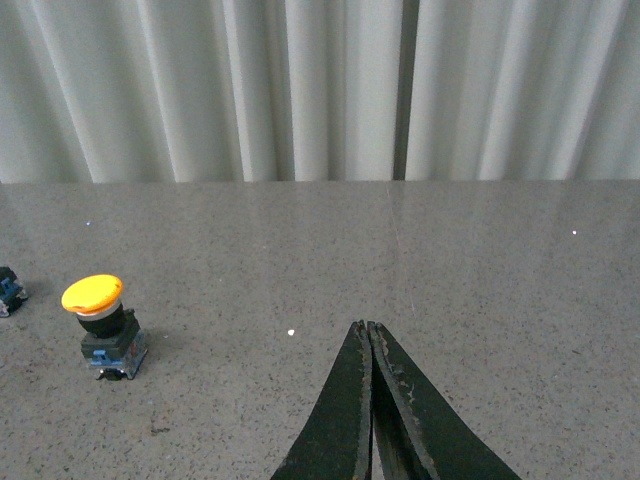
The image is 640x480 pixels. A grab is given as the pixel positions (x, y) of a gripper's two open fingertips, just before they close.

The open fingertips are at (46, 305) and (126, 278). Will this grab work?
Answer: No

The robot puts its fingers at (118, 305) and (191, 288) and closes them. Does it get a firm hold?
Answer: No

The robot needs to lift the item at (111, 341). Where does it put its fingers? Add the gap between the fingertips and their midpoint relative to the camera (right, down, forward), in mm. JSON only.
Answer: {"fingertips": [[58, 339], [145, 306]], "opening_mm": 61, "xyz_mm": [-160, 57, 292]}

